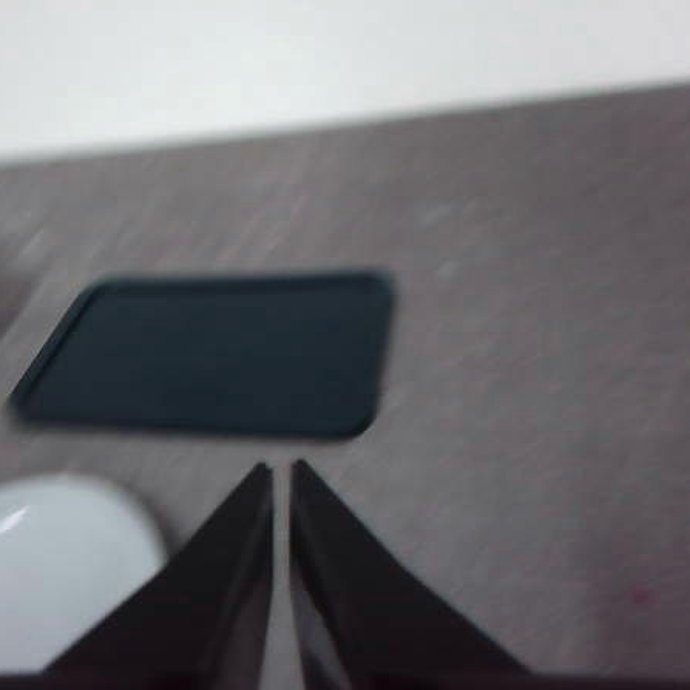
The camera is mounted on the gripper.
<question>Splitting the image down the middle, would the left piece hold less or more of the dark tray located at (212, 354) than the right piece?</question>
<answer>more</answer>
<question>When the dark tray located at (212, 354) is dragged toward the photo's centre, which side of it trails, left or right?</question>
<answer>left</answer>
<question>Would the grey plate located at (5, 582) sit on the left once the photo is rotated through 180 degrees?</question>
<answer>no</answer>
